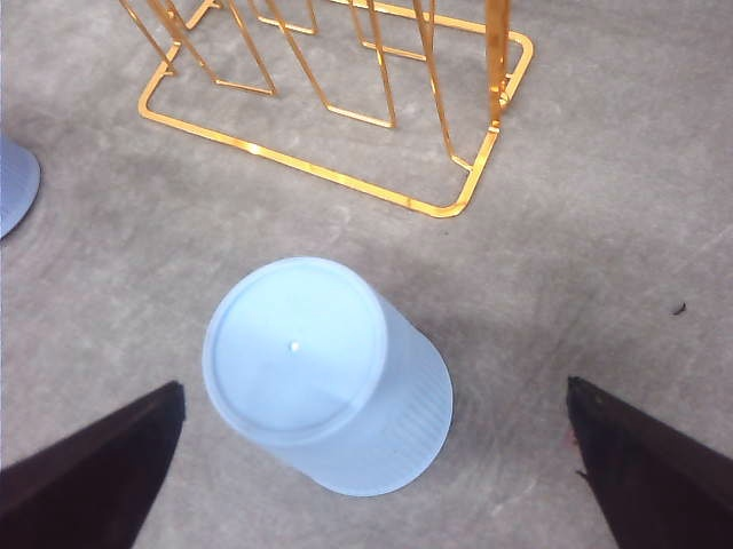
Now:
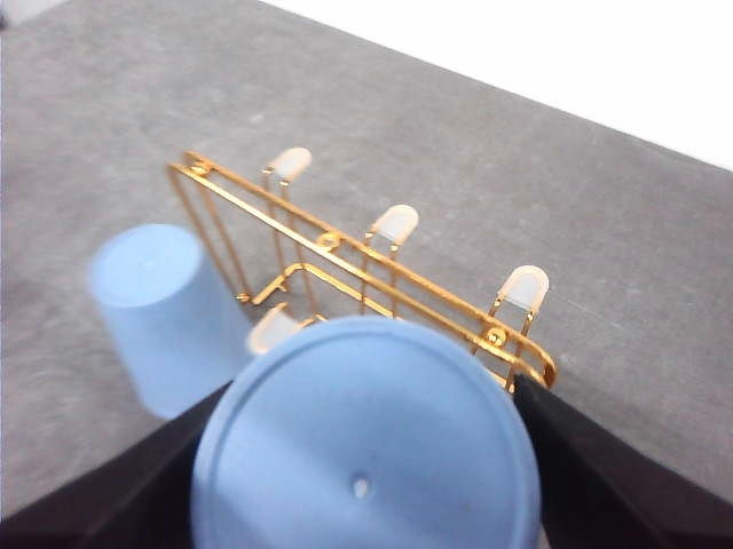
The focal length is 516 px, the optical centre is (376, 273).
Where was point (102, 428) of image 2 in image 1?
[53, 186]
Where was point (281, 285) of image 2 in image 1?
[212, 3]
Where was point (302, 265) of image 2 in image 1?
out of view
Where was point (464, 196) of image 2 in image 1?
out of view
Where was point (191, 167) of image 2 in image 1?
out of view
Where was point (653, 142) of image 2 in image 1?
out of view
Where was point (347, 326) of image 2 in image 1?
moved
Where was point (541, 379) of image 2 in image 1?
moved
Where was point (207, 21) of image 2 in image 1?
out of view
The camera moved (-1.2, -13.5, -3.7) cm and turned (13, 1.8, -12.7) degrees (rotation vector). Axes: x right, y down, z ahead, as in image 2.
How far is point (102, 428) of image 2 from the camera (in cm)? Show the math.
Match in image 1: (53, 186)
Lens distortion: small
With the camera's turn undone = (53, 186) rotated by (-13, -1.8, 12.7) degrees = (54, 232)
Disparity in y = 232 − 428 = -196 px
Pixels from centre = 232 − 273 = -41 px
Depth = (focal length × move down − pixels from centre × move ahead) / disparity = (516 × (-13.5) − (-41) × (-3.7)) / (-196) = (-6966 − 151.7) / (-196) = -7117.7 / (-196) = 36.3 cm
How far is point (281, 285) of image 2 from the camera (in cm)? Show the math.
Match in image 1: (212, 3)
Lens distortion: small
With the camera's turn undone = (212, 3) rotated by (-13, -1.8, 12.7) degrees = (256, 108)
Disparity in y = 108 − 285 = -177 px
Pixels from centre = 108 − 273 = -165 px
Depth = (focal length × move down − pixels from centre × move ahead) / disparity = (516 × (-13.5) − (-165) × (-3.7)) / (-177) = (-6966 − 610.5) / (-177) = -7576.5 / (-177) = 42.8 cm
